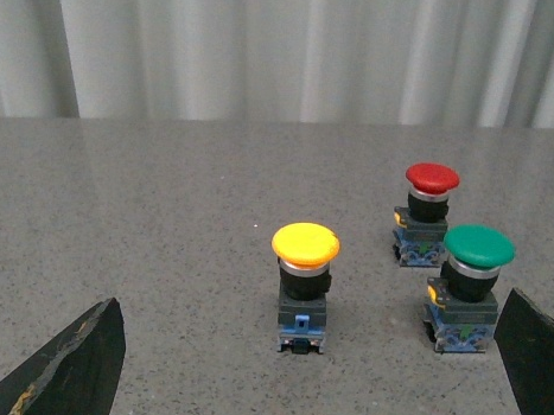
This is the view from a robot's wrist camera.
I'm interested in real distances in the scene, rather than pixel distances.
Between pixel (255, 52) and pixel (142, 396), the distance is 52 cm.
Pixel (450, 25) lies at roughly 63 cm from the camera.
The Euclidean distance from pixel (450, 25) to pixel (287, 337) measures 52 cm.
